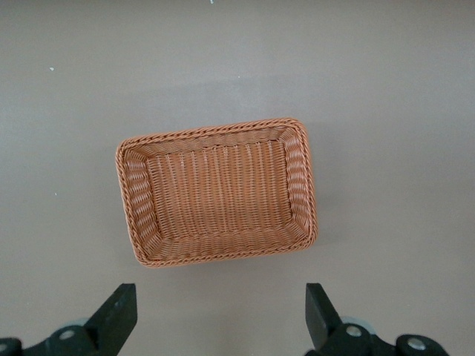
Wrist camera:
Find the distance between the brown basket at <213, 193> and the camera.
Approximately 22.3 in.
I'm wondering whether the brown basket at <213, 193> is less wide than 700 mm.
Yes.
